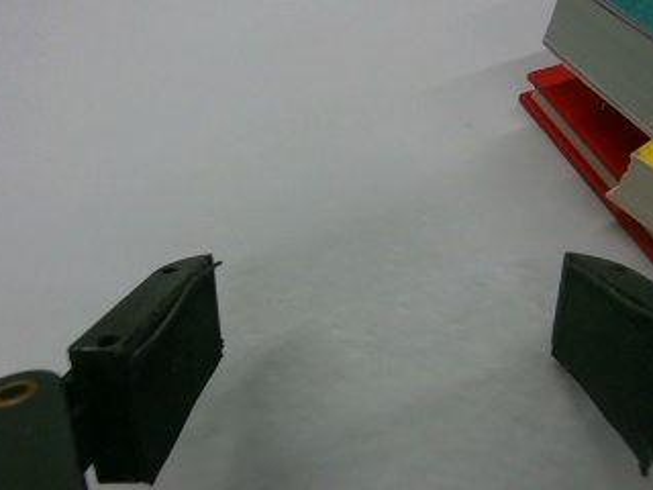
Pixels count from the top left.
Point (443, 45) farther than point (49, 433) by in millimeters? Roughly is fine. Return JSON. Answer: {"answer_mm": 121}
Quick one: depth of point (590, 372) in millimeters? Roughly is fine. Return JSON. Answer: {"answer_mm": 76}
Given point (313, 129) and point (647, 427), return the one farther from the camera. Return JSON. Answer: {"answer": "point (313, 129)"}
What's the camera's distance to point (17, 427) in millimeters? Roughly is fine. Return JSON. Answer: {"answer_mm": 53}
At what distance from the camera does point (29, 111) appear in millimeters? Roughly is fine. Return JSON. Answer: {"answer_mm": 191}
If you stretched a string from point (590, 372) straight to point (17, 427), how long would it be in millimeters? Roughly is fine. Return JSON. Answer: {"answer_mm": 86}
